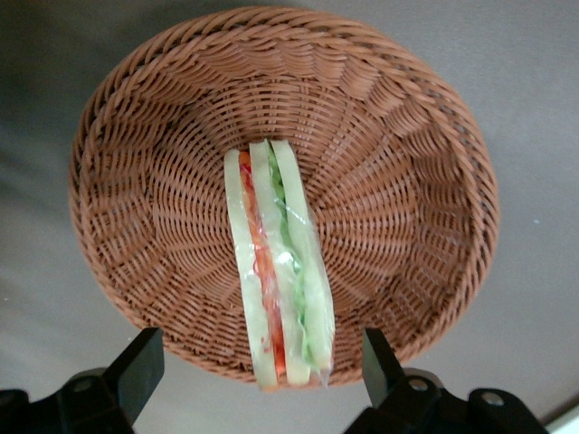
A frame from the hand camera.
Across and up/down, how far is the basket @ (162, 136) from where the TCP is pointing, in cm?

Left: 8.3 centimetres; up: 9.8 centimetres

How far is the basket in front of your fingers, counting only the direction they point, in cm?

11.4 centimetres

